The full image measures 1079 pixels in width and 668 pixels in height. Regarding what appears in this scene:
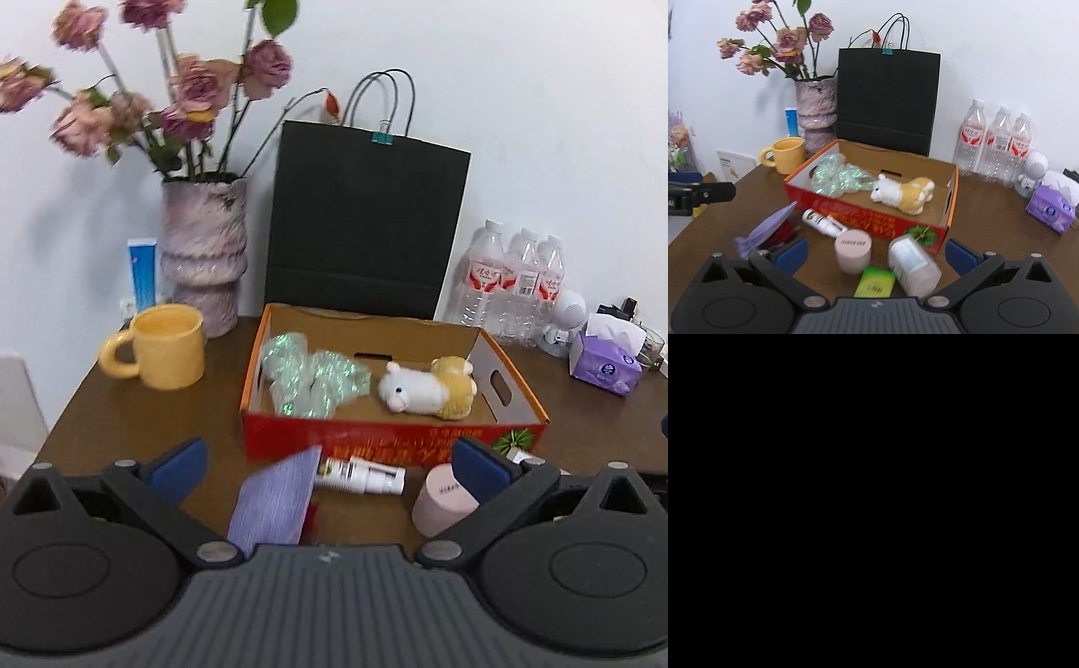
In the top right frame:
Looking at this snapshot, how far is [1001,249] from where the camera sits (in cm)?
34.8

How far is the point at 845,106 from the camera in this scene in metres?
0.55

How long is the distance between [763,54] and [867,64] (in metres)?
0.32

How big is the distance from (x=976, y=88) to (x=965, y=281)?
57.8 cm

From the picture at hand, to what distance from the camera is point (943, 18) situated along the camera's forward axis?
17.59 inches

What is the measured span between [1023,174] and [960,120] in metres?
0.26

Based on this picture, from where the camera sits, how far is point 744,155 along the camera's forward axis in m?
1.01

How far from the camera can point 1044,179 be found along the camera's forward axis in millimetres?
431

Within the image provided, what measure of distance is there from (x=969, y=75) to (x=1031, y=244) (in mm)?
458

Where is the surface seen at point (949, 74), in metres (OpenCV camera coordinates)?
(0.206, -0.263, 0.522)

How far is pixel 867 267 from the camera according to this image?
313 mm

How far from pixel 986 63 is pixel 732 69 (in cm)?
105.0

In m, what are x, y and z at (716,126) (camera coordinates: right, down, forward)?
(-0.949, -0.277, 1.004)

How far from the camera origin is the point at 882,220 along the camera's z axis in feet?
1.14

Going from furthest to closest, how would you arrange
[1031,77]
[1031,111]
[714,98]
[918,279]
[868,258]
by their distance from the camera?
[714,98] → [1031,111] → [1031,77] → [868,258] → [918,279]

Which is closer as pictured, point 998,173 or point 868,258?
point 868,258

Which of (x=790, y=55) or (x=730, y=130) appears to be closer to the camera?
(x=790, y=55)

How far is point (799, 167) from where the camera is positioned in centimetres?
45.5

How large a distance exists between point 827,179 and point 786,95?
479 millimetres

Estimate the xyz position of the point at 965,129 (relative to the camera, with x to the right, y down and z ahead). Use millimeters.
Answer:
(248, -107, 527)

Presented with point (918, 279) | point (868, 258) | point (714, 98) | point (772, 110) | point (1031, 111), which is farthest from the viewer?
point (714, 98)

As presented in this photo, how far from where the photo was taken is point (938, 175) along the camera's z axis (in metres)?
0.52
